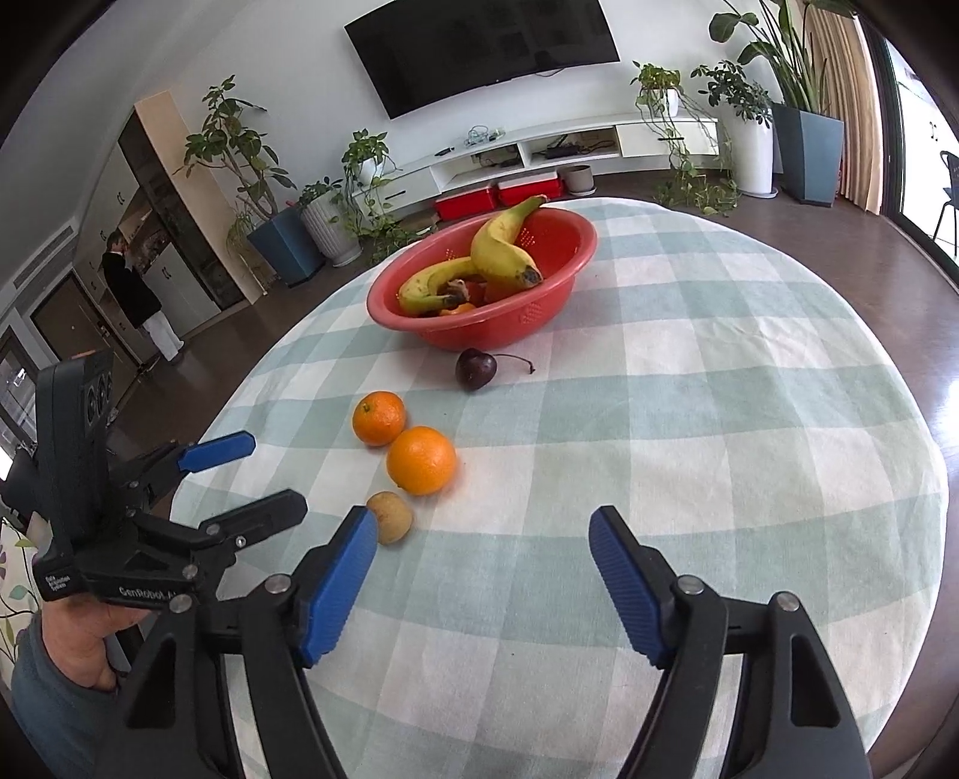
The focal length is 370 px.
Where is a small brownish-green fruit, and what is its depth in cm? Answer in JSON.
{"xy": [394, 518], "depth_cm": 18.2}
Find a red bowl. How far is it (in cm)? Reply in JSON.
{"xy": [561, 241], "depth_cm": 28.8}
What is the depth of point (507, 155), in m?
1.724
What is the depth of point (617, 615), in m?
0.132
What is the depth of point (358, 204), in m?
1.802
